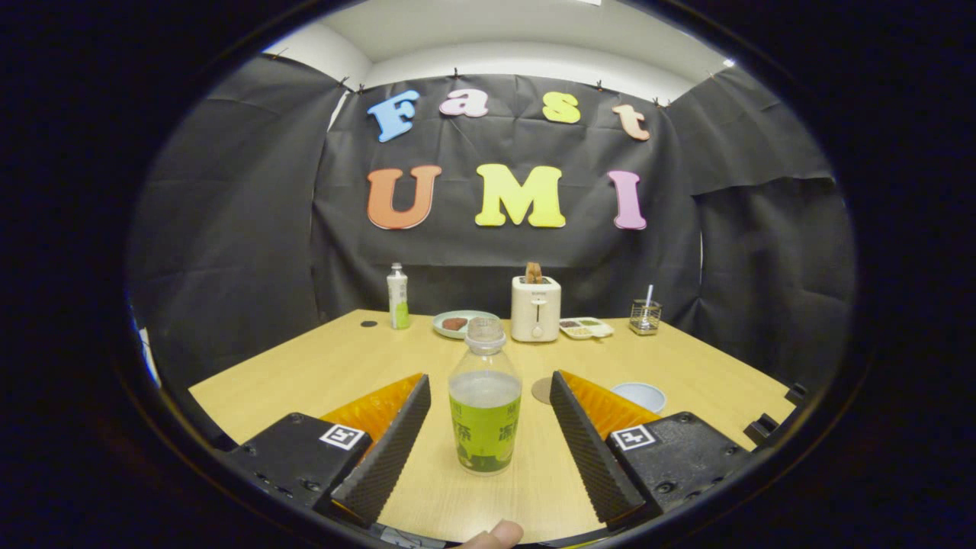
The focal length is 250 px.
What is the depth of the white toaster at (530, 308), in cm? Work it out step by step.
Actual span ~ 12.1 cm
Opposite edges: (512, 308), (560, 309)
Span in pixels = sqrt((560 - 512)**2 + (309 - 308)**2) = 48 px
Distance from the camera = focal length * actual span / span in pixels = 250 * 12.1 / 48 = 63.0 cm
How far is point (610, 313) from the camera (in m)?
0.926
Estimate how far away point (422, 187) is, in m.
0.871
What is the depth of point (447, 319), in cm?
72.9
